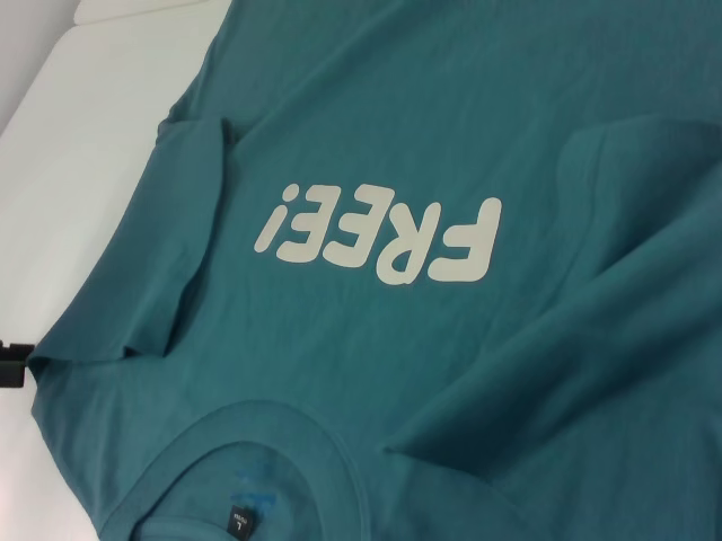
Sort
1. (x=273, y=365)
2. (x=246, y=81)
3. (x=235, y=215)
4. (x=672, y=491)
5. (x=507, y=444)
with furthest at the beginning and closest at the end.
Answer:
(x=246, y=81) > (x=235, y=215) > (x=273, y=365) > (x=507, y=444) > (x=672, y=491)

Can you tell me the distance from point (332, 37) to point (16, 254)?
1.243 feet

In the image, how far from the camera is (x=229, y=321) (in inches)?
17.24

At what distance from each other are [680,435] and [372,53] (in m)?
0.320

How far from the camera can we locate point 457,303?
13.58 inches

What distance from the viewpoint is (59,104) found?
2.484 ft

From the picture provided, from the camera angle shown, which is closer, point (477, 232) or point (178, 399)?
point (477, 232)

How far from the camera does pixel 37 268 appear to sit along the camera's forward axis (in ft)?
2.047

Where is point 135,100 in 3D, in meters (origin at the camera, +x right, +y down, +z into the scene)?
(-0.220, -0.164, 0.656)

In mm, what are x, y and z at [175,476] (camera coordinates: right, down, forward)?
(-113, 120, 407)

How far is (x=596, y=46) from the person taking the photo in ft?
1.195

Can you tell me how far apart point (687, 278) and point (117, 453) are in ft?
1.159

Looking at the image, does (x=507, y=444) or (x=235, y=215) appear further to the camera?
(x=235, y=215)

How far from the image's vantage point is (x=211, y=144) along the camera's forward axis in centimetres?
51.6

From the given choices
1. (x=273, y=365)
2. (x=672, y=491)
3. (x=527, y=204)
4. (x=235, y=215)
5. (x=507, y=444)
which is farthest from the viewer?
(x=235, y=215)

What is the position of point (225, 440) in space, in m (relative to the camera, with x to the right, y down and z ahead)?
(-0.082, 0.096, 0.396)

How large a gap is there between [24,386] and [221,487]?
258mm

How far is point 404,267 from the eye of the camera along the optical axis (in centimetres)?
37.5

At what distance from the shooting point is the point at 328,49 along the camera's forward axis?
50.6 cm

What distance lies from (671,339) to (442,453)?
104 mm

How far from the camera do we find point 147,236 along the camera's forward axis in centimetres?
53.0

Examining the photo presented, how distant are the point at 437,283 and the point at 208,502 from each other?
17.7 cm

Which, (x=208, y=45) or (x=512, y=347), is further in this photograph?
(x=208, y=45)
